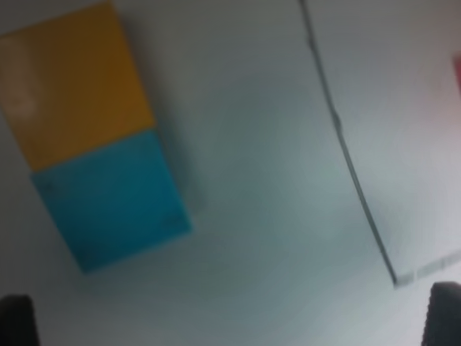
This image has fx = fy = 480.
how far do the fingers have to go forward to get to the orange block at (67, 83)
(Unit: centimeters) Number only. 5.0
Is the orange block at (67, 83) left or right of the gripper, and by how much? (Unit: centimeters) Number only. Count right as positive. -4.4
